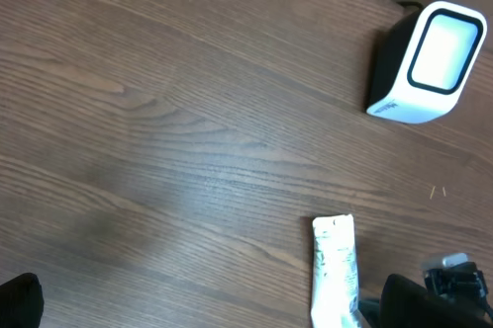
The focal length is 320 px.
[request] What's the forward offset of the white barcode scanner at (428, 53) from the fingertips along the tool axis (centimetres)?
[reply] 31.7cm.
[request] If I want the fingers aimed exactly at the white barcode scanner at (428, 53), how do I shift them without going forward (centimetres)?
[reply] Move the gripper 25.2cm right and 4.1cm up.
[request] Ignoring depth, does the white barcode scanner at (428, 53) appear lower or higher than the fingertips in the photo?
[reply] In the photo, the white barcode scanner at (428, 53) appears higher than the fingertips.
